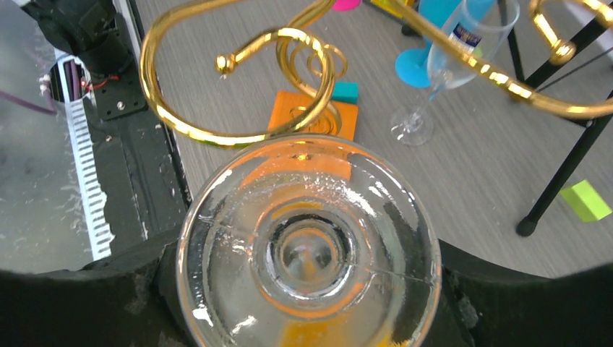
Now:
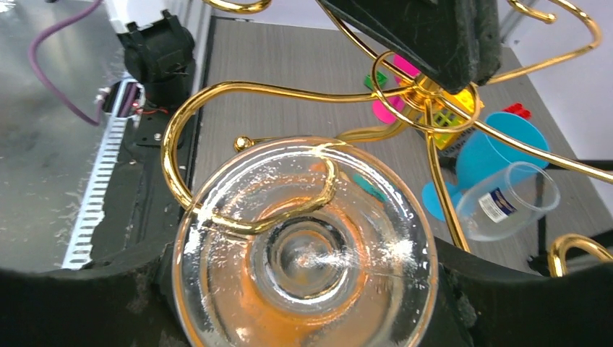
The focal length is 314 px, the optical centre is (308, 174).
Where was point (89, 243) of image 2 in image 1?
[105, 223]
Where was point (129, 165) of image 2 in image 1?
[106, 143]
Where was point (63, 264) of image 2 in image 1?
[92, 248]
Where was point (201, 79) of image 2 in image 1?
[136, 32]
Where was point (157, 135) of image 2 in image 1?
[119, 104]
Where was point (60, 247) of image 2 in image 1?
[81, 235]
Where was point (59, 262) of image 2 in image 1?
[88, 247]
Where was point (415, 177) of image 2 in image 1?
[384, 55]
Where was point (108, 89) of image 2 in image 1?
[47, 76]
